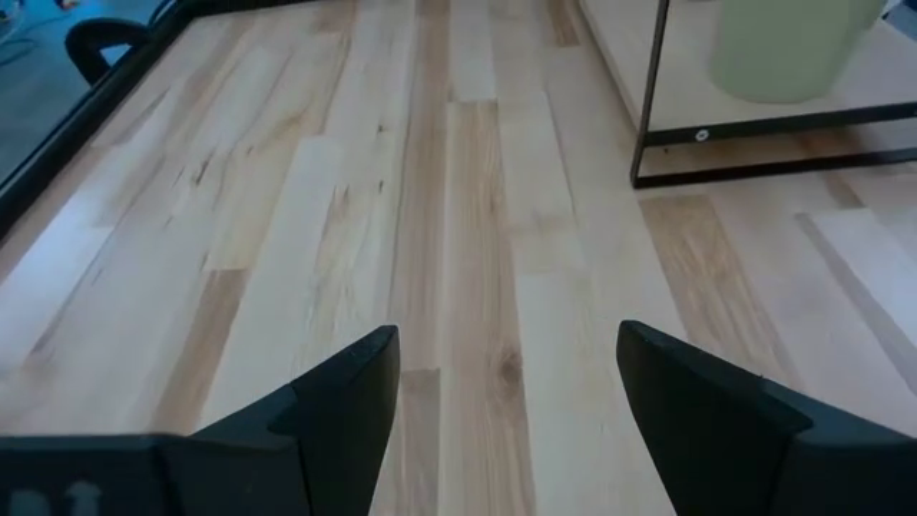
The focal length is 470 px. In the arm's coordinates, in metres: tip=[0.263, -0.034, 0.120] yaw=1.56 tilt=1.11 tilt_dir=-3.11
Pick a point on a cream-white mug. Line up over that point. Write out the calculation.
Cream-white mug: at (788, 45)
Going straight down, the gripper lands at: (515, 509)
Error right in the picture ≈ 0.176 m
Error up in the picture ≈ 0.213 m
Picture right, in the arm's axes = (cos(yaw), sin(yaw)) = (cos(1.56), sin(1.56)) = (0.011, 1.000)
Picture up, in the arm's axes = (-sin(yaw), cos(yaw)) = (-1.000, 0.011)
Move = error right · picture right + error up · picture up = 0.176 · (0.011, 1.000) + 0.213 · (-1.000, 0.011) = (-0.211, 0.178) m
New position = tip + move = (0.263, -0.034) + (-0.211, 0.178) = (0.052, 0.144) m
Length of the move = √((-0.211)² + 0.178²) = 0.276 m
Lined up to begin with (within 0.02 m)? 0.276 ≥ 0.02, so no
